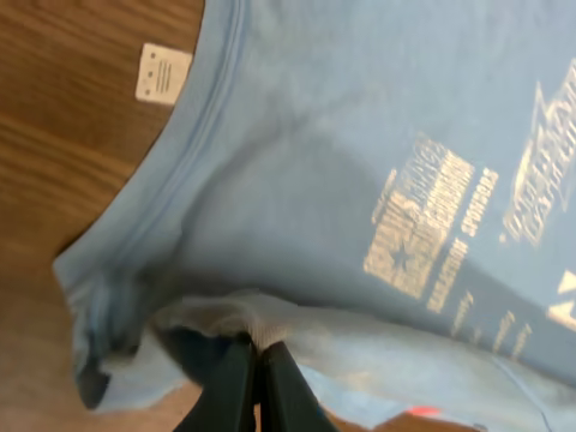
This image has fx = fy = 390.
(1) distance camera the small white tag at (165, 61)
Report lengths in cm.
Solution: roughly 19.0 cm
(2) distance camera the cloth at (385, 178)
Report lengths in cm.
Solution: roughly 23.2 cm
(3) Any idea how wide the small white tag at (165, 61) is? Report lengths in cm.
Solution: roughly 2.1 cm
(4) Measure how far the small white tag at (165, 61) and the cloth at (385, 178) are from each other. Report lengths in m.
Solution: roughly 0.139 m
